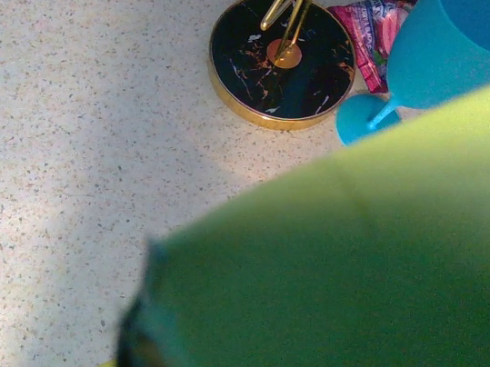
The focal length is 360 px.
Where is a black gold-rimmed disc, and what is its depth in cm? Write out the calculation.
Location: (284, 99)
Edges: (210, 45), (352, 81)
Span in pixels = sqrt((352 - 210)^2 + (81 - 45)^2) = 146 px
Actual span ≈ 15.1 cm
Distance = focal length * actual span / span in pixels = 360 * 15.1 / 146 = 37.2 cm
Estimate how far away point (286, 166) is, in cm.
35.5
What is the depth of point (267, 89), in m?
0.350
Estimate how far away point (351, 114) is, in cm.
37.4
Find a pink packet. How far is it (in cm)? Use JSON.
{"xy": [373, 22], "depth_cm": 37.2}
